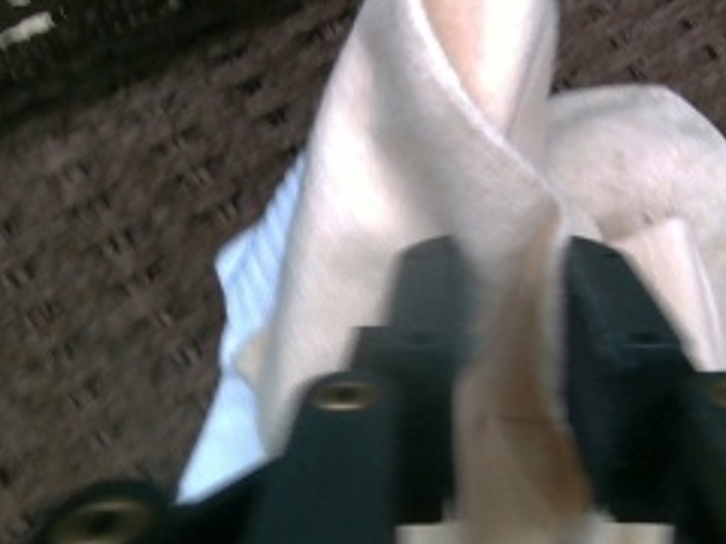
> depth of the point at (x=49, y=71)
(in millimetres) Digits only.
178
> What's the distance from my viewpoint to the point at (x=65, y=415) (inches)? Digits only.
6.5
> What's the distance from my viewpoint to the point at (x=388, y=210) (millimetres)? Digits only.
121
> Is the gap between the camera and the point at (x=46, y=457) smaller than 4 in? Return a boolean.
false
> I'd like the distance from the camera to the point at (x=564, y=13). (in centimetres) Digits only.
18.9
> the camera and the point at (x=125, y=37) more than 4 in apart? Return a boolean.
true
